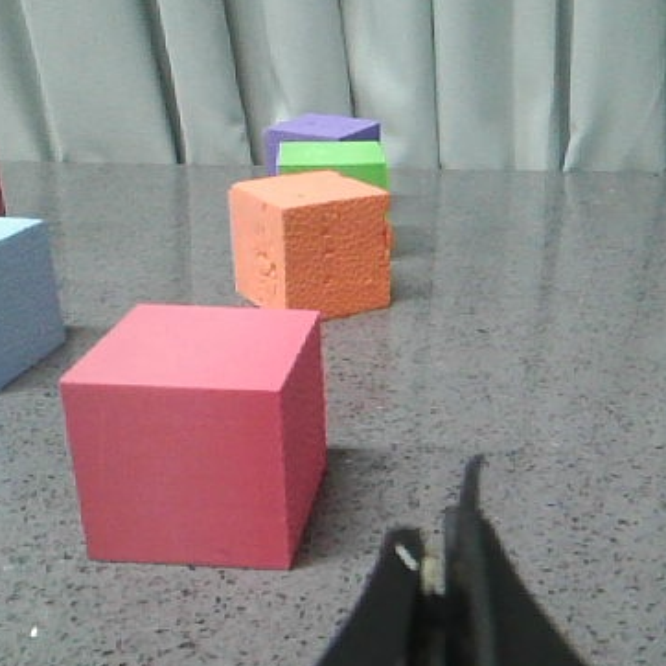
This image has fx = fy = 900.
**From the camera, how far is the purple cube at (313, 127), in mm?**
~612 millimetres

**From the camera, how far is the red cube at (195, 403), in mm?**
~249 millimetres

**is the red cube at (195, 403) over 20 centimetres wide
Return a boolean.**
false

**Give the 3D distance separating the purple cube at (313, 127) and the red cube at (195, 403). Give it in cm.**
~39.8 centimetres

